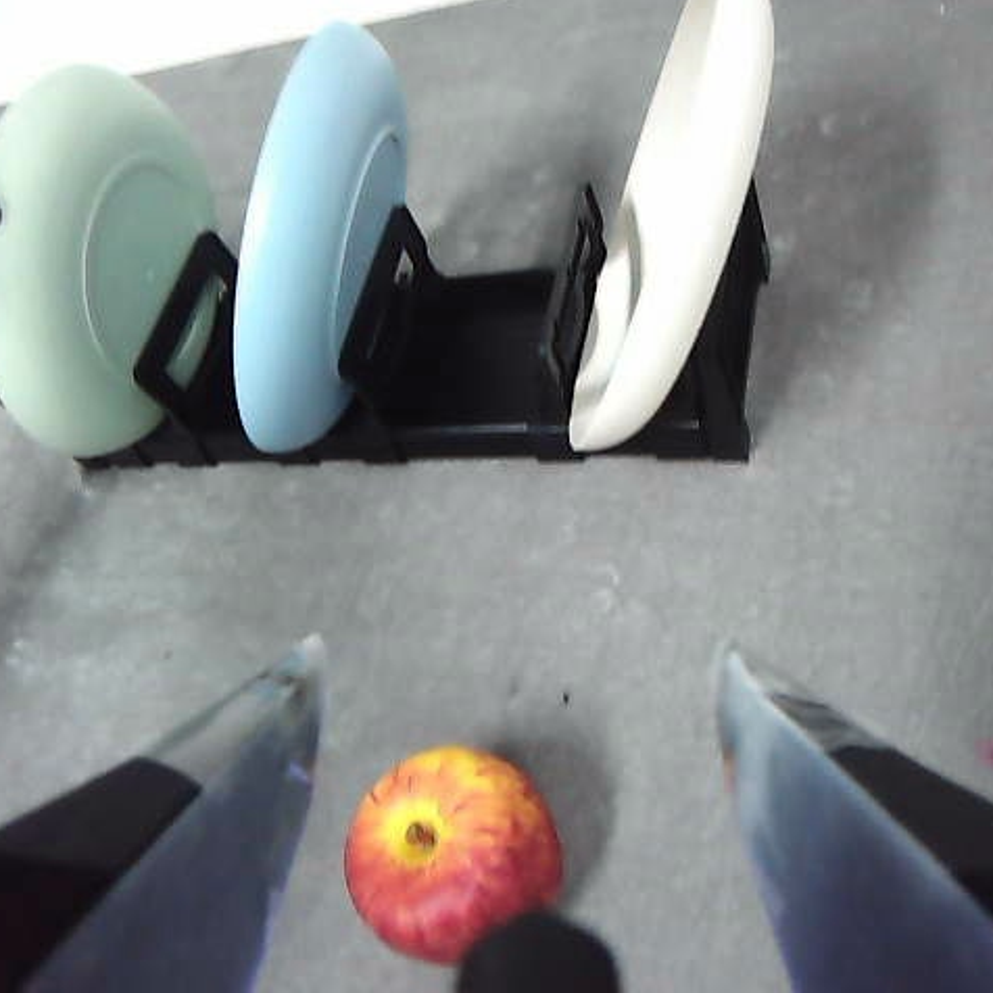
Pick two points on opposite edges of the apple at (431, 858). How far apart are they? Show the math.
Actual span ≈ 7.1 cm
Opposite edges: (354, 908), (536, 793)
Span in the image = sqrt((536 - 354)^2 + (908 - 793)^2) = 215 px
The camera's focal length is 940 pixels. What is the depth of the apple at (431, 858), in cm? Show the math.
Distance = focal length * actual span / span in the image = 940 * 7.1 / 215 = 31.0 cm
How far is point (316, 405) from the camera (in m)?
0.42
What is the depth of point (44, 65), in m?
0.84
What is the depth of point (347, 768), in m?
0.41
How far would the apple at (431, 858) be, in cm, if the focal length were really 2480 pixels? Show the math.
Distance = focal length * actual span / span in the image = 2480 * 7.1 / 215 = 81.9 cm
